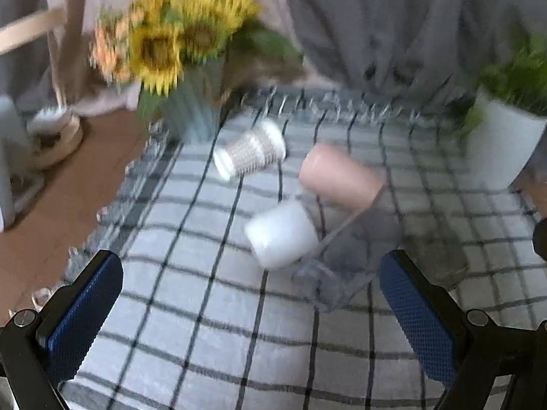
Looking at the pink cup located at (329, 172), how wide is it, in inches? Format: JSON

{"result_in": 2.4}

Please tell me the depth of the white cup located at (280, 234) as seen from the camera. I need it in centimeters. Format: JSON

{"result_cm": 31.9}

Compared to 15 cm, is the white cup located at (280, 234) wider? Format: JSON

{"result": false}

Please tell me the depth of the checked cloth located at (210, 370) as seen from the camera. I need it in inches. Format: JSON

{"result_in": 9.9}

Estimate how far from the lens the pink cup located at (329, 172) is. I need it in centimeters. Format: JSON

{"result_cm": 39.7}

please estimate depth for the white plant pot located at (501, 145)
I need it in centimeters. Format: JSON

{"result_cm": 37.4}

